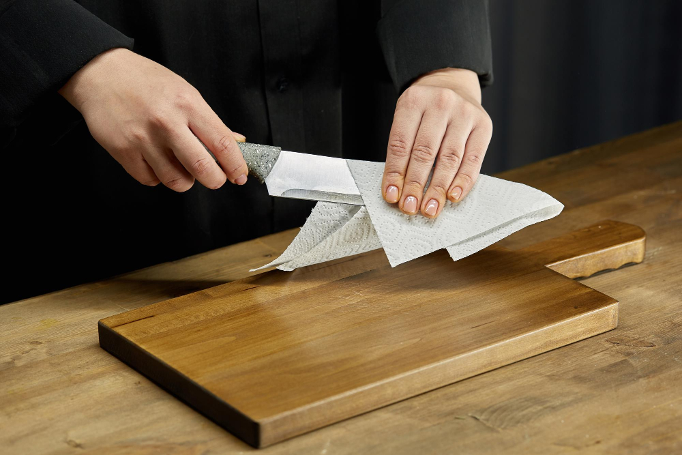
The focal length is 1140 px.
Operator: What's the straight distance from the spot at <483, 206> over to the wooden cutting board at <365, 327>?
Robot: 6.2 inches.
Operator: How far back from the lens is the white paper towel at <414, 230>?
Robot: 34.4 inches.
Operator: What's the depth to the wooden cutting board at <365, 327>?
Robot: 31.4 inches.
